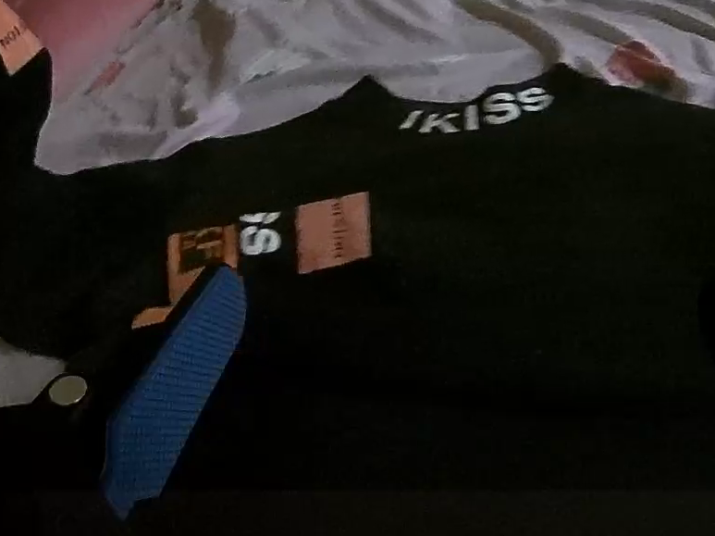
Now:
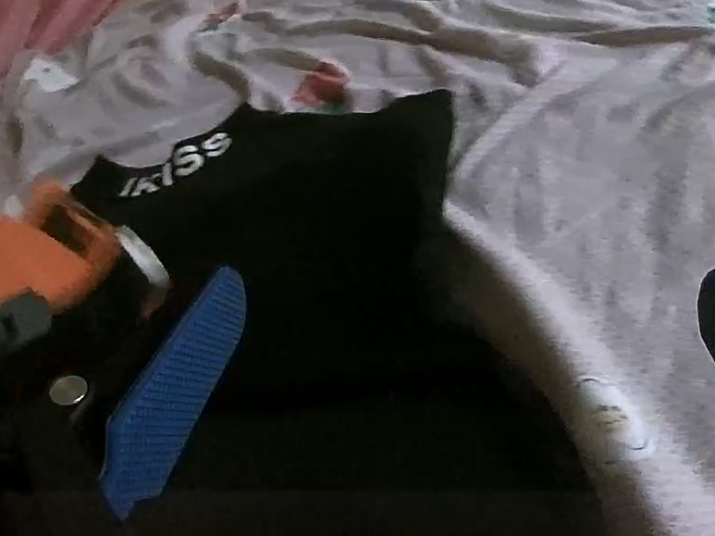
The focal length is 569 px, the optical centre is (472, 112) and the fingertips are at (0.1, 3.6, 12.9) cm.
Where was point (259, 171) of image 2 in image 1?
[585, 140]
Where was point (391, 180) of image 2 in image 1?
out of view
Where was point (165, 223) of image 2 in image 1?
[471, 171]
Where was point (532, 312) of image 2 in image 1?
out of view
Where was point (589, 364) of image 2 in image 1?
out of view
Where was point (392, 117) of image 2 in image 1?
out of view
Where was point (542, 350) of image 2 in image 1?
out of view
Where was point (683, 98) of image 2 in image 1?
out of view
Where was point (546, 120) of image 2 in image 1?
out of view
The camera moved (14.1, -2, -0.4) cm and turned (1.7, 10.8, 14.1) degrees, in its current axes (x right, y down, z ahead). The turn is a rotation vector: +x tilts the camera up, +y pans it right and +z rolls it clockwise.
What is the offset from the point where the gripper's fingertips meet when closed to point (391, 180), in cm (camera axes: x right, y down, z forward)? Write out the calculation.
Same point in image 1: out of view, so can't triangulate
Depth ≈ 27.6 cm
Right of the camera = (x − centre x) × depth ÷ focal length = (391 − 472) × 27.6 ÷ 569 = -3.9 cm
Down from the camera = (y − centre y) × depth ÷ focal length = (180 − 112) × 27.6 ÷ 569 = 3.3 cm
From the fingertips = (right, down, depth) − fingertips = (-3.9, 3.3, 27.6) − (0.1, 3.6, 12.9) = (-4.0, -0.3, 14.7) cm
Between the fingers? no
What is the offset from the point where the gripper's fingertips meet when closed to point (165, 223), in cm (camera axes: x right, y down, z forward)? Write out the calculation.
Same point in image 1: (471, 171)
Lens distortion: too large to triangulate
Depth ≈ 30.0 cm
Right of the camera ≈ -18.4 cm
Down from the camera ≈ 6.6 cm
From the fingertips = (right, down, depth) − fingertips = (-18.4, 6.6, 30.0) − (0.1, 3.6, 12.9) = (-18.5, 3.0, 17.1) cm
Between the fingers? no
